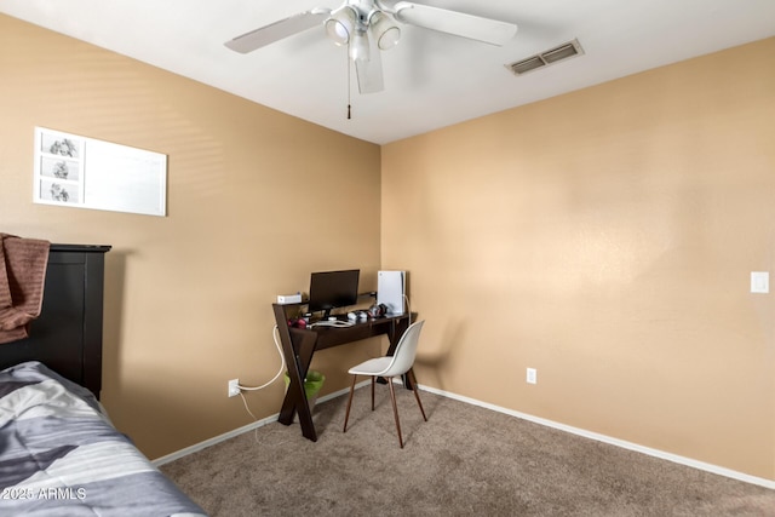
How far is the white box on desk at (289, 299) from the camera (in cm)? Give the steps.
Edge pixels: (276, 300), (302, 297)
Actual size ≈ 20.0 cm
Size in the image = √((302 − 276)² + (300 − 297)²) = 26 px
Focal length ≈ 370 px
Depth = focal length × actual size ÷ size in the image = 370 × 20.0 ÷ 26 = 284.6 cm
